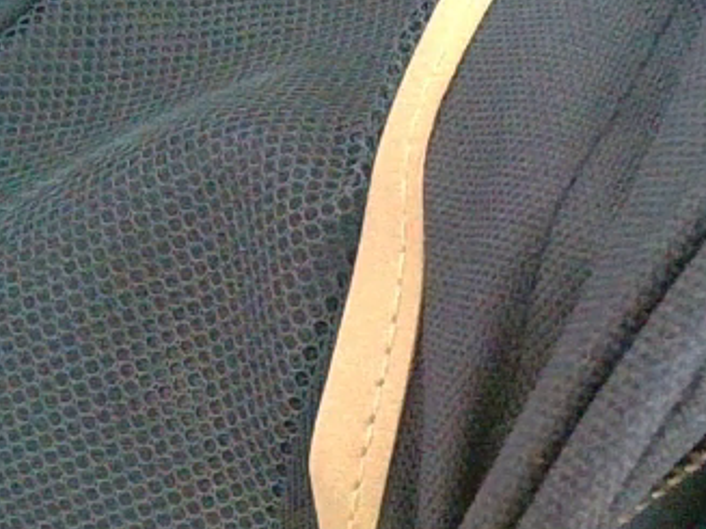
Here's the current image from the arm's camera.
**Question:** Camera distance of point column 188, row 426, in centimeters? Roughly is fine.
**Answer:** 14

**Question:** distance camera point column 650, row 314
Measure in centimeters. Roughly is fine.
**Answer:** 7

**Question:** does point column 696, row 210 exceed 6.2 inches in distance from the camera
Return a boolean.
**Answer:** False

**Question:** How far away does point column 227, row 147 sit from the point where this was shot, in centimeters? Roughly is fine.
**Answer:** 15

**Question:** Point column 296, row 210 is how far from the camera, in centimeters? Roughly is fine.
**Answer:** 14

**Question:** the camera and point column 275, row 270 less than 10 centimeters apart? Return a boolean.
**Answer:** False

